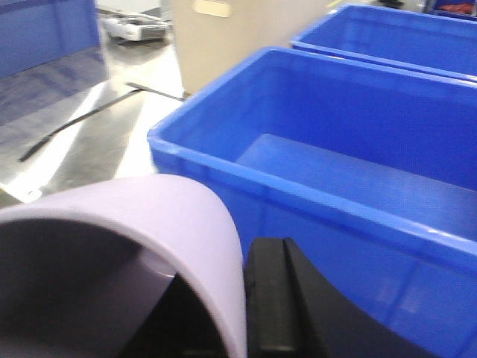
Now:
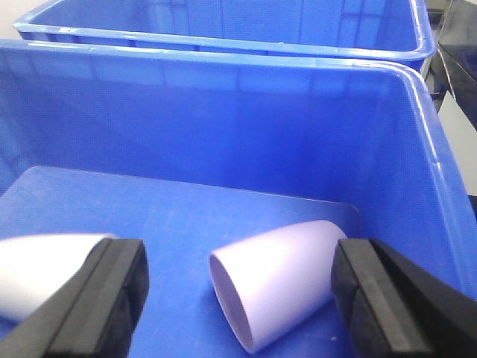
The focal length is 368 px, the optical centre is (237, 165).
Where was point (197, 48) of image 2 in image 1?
[418, 72]
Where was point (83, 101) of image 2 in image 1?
[328, 94]
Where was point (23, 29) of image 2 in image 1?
[298, 45]
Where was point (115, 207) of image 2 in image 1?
[326, 168]
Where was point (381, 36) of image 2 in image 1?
out of view
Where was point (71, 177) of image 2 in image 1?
[292, 144]
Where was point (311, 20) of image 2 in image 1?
[473, 70]
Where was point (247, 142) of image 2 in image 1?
[438, 139]
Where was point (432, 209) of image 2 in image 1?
out of view
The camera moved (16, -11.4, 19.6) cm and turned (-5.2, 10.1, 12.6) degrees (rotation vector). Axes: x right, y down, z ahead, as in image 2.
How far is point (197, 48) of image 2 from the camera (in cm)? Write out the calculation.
Match in image 1: (418, 72)
Lens distortion: small
Corrected for the turn = (418, 72) rotated by (5.2, -10.1, -12.6) degrees = (321, 13)
Parallax in x = 321 - 197 = 124 px
Pixels from centre = 321 - 237 = 84 px
Depth = (focal length * move right - pixels from centre * move ahead) / parallax = (368 * 16 - 84 * 19.6) / 124 = (5888 - 1646.4) / 124 = 4241.6 / 124 = 34.2 cm
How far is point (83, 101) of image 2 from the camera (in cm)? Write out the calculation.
Match in image 1: (328, 94)
Lens distortion: small
Corrected for the turn = (328, 94) rotated by (5.2, -10.1, -12.6) degrees = (242, 50)
Parallax in x = 242 - 83 = 159 px
Pixels from centre = 242 - 237 = 5 px
Depth = (focal length * move right - pixels from centre * move ahead) / parallax = (368 * 16 - 5 * 19.6) / 159 = (5888 - 98) / 159 = 5790 / 159 = 36.4 cm
